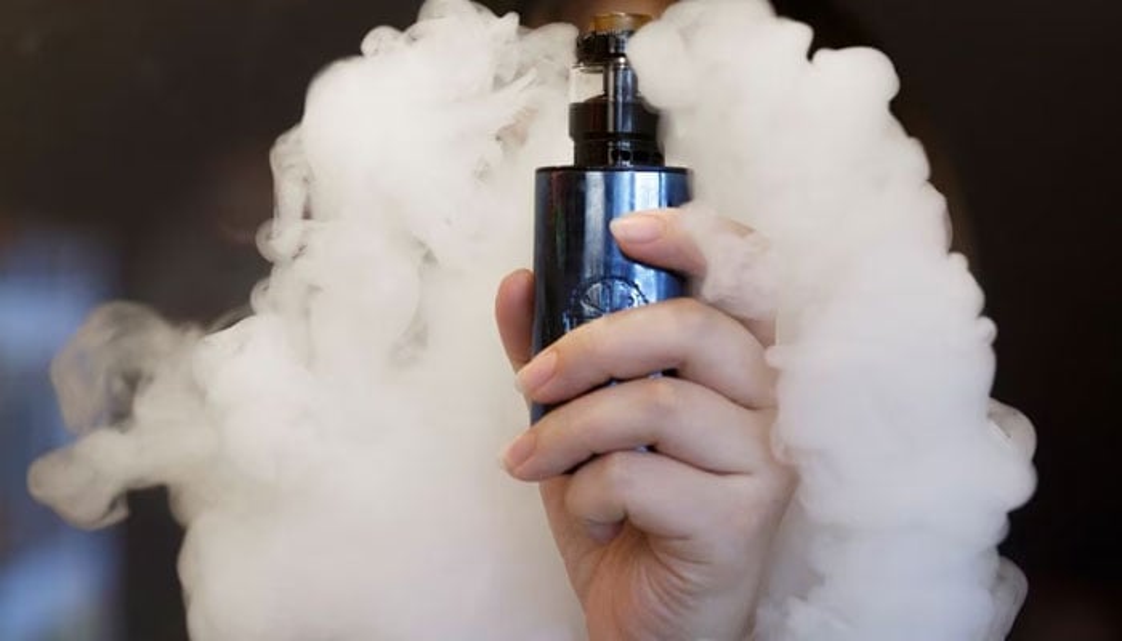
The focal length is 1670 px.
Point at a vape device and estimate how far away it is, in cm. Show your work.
Pixel: (601, 193)
Edge pixels: (547, 411), (624, 13)
Size in the image = sqrt((624 - 547)**2 + (411 - 13)**2) = 405 px
Actual size ~ 11.8 cm
Depth = focal length * actual size / size in the image = 1670 * 11.8 / 405 = 48.7 cm
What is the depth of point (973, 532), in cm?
53.2
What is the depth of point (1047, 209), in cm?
64.4
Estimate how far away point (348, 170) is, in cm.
58.6
